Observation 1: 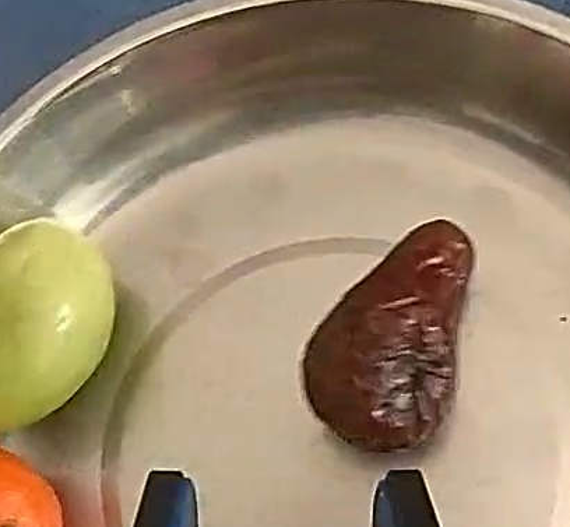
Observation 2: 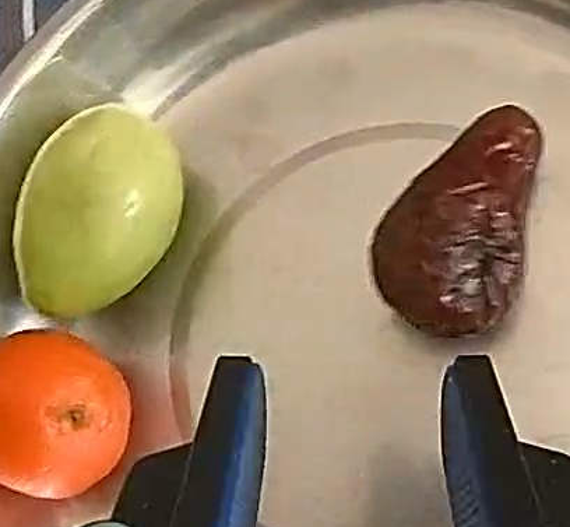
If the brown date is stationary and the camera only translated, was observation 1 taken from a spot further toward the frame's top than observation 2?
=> yes
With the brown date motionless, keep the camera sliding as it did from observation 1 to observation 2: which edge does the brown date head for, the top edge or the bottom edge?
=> the top edge
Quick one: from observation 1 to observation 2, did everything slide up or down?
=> up
